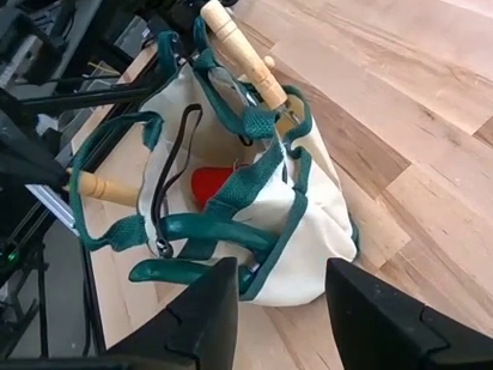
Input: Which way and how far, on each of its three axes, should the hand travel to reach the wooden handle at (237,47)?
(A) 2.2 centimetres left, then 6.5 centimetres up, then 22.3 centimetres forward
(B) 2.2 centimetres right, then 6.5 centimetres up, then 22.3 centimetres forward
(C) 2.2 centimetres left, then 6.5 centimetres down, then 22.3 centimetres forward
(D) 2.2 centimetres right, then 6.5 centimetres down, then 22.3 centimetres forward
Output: (A)
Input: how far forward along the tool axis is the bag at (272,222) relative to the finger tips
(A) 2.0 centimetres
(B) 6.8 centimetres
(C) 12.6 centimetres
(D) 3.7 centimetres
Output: (C)
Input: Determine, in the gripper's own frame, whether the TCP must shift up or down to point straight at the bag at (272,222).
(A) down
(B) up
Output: (A)
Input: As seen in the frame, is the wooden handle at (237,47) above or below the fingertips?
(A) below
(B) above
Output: (B)
